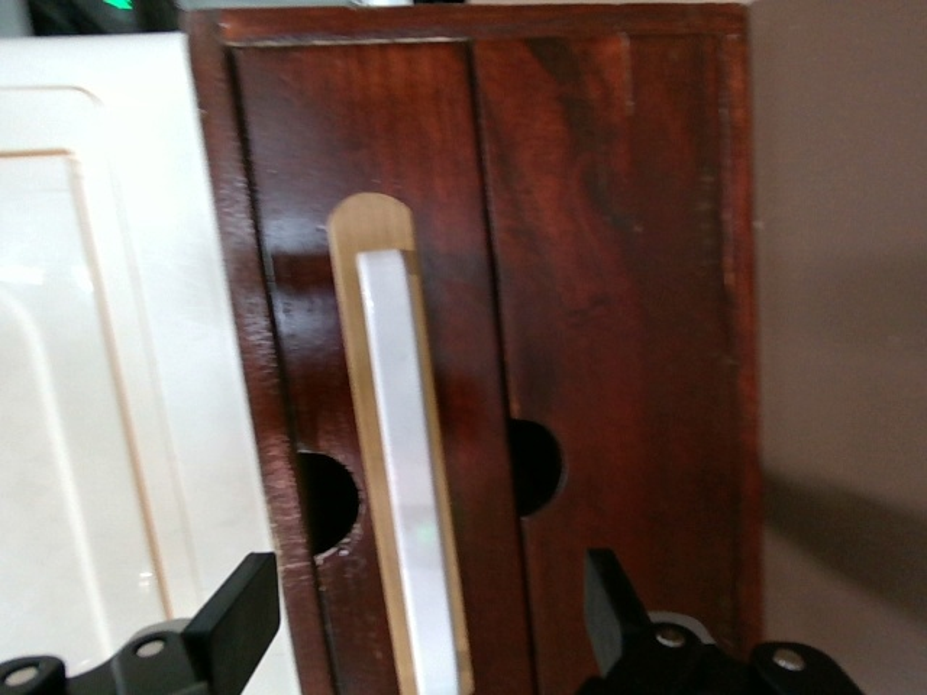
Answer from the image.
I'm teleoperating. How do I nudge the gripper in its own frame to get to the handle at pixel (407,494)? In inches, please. 0.3 to the left / 0.1 up / 0.8 forward
